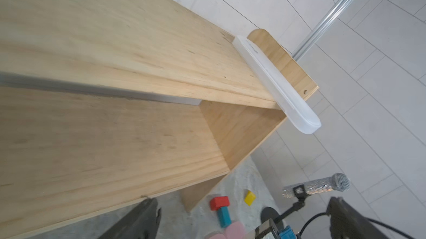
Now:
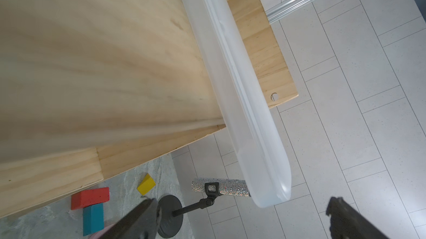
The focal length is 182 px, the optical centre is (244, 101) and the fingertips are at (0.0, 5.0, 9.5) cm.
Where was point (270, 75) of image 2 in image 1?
[299, 82]
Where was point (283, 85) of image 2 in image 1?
[307, 84]
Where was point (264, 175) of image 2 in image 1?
[299, 119]
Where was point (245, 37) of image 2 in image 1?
[281, 69]
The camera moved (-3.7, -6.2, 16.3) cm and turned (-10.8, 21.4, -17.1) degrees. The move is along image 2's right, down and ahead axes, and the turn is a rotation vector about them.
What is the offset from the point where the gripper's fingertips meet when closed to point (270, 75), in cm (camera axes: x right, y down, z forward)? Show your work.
Same point in image 1: (299, 82)
Lens distortion: small
Corrected for the turn = (299, 82) rotated by (10.8, -21.4, 17.1) degrees = (239, 55)
Parallax in x = 239 - 270 = -31 px
Pixels from centre = 239 - 244 = -5 px
Depth = (focal length · move right - pixels from centre · move ahead) / parallax = (182 · (-3.7) - (-5) · 16.3) / (-31) = (-673.4 - (-81.5)) / (-31) = -591.9 / (-31) = 19.1 cm
Right of the camera = (x - centre x) · depth / focal length = (270 - 244) · 19.1 / 182 = 2.7 cm
Down from the camera = (y - centre y) · depth / focal length = (75 - 101) · 19.1 / 182 = -2.7 cm
From the fingertips = (right, down, depth) - fingertips = (2.7, -2.7, 19.1) - (0.0, 5.0, 9.5) = (2.7, -7.7, 9.6) cm
Between the fingers? no
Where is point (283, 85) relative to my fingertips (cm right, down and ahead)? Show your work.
Same point in image 1: (307, 84)
Lens distortion: small
Corrected for the turn = (307, 84) rotated by (10.8, -21.4, 17.1) degrees = (245, 60)
Parallax in x = 245 - 283 = -38 px
Pixels from centre = 245 - 244 = 1 px
Depth = (focal length · move right - pixels from centre · move ahead) / parallax = (182 · (-3.7) - 1 · 16.3) / (-38) = (-673.4 - 16.3) / (-38) = -689.7 / (-38) = 18.2 cm
Right of the camera = (x - centre x) · depth / focal length = (283 - 244) · 18.2 / 182 = 3.9 cm
Down from the camera = (y - centre y) · depth / focal length = (85 - 101) · 18.2 / 182 = -1.6 cm
From the fingertips = (right, down, depth) - fingertips = (3.9, -1.6, 18.2) - (0.0, 5.0, 9.5) = (3.9, -6.6, 8.7) cm
Between the fingers? no
